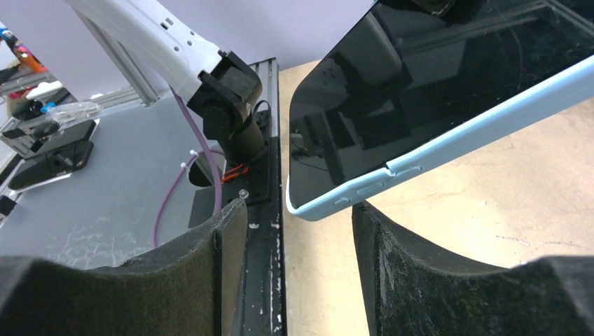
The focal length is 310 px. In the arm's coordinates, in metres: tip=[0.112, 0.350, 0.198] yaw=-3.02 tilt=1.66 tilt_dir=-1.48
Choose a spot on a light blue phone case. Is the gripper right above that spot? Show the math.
Light blue phone case: at (562, 91)
Where the gripper would land: (299, 203)
Error right in the image ≈ 0.078 m
Error up in the image ≈ -0.037 m, ignoring height (the point only appears above the landing spot because of the viewpoint)
Image right, in the arm's axes = (cos(yaw), sin(yaw)) = (cos(-3.02), sin(-3.02)) = (-0.993, -0.121)
Image up, in the arm's axes = (-sin(yaw), cos(yaw)) = (0.121, -0.993)
Move = error right · image right + error up · image up = 0.078 · (-0.993, -0.121) + (-0.037) · (0.121, -0.993) = (-0.082, 0.027) m
Goal = tip + move = (0.112, 0.350) + (-0.082, 0.027) = (0.030, 0.377) m
Length of the move = √((-0.082)² + 0.027²) = 0.086 m
Lined up (within 0.02 m)? 0.086 ≥ 0.02, so no
